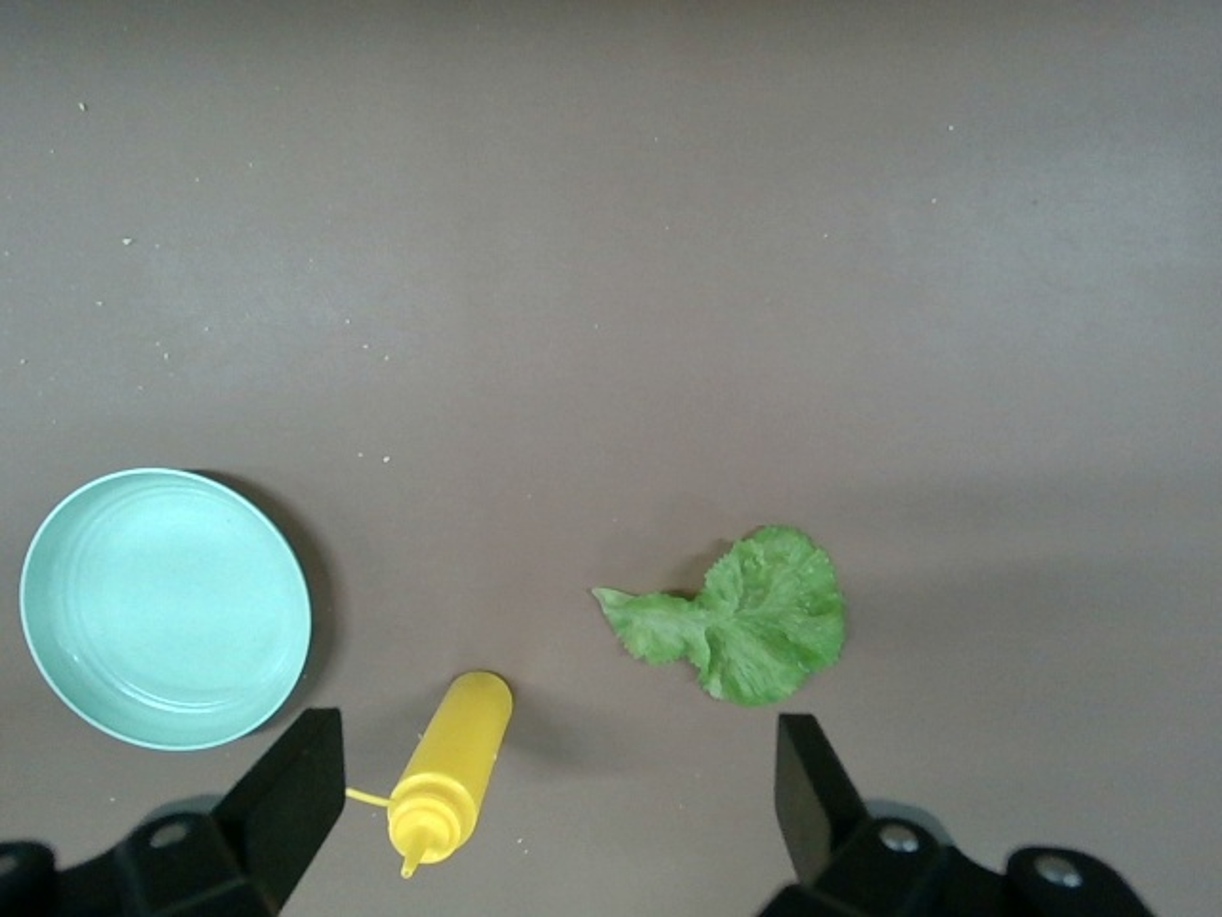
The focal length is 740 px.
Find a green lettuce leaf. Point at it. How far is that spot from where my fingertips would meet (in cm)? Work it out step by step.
Where the fingertips would meet: at (567, 730), depth ≈ 16.4 cm
Green lettuce leaf: at (760, 625), depth ≈ 50.5 cm
Forward = object depth - fingertip depth = 50.5 - 16.4 = 34.1 cm
Right of the fingertips ≈ 11.0 cm
Down from the fingertips ≈ 5.3 cm
Straight-line distance = √(forward² + right² + down²) = √(34.1² + 11.0² + 5.3²) = 36.2 cm
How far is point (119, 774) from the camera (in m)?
0.542
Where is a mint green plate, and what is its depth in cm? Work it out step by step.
Pixel: (163, 591)
Edge pixels: (60, 504), (269, 714)
Apparent size = √((269 - 60)² + (714 - 504)²) = 296 px
Actual size ≈ 19.9 cm
Depth = focal length · actual size / apparent size = 740 · 19.9 / 296 = 49.7 cm
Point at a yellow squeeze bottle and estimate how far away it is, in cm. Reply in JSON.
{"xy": [434, 801], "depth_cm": 38.0}
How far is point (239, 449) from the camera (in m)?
0.508
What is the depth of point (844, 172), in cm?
47.6
